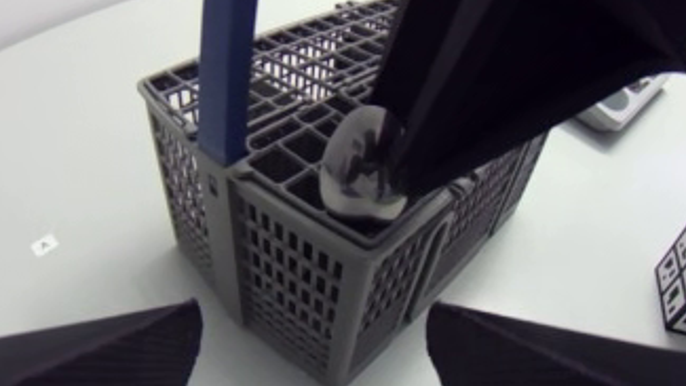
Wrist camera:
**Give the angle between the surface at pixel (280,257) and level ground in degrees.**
87

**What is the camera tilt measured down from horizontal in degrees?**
43

